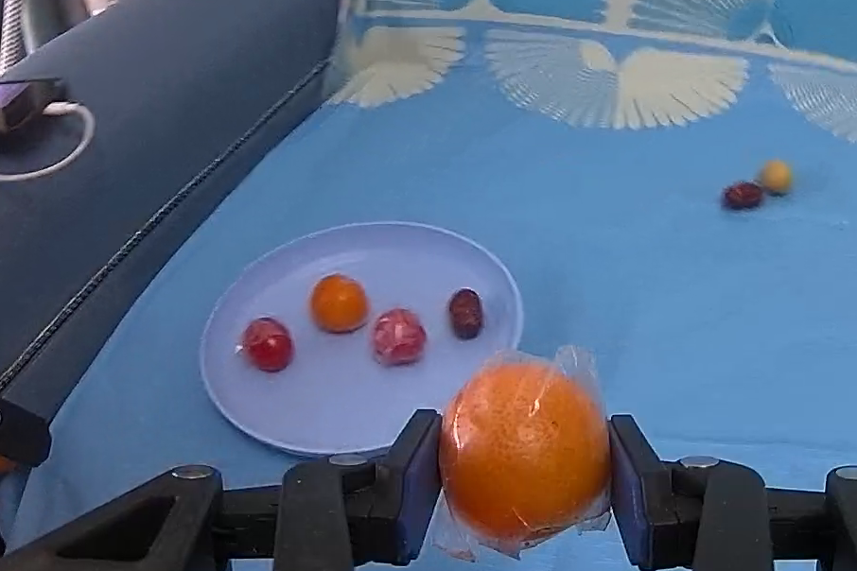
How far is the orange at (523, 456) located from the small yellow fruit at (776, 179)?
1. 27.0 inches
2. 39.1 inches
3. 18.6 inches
3.
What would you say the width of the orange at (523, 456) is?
1.2 inches
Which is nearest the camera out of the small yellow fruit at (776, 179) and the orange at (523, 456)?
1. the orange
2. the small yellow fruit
1.
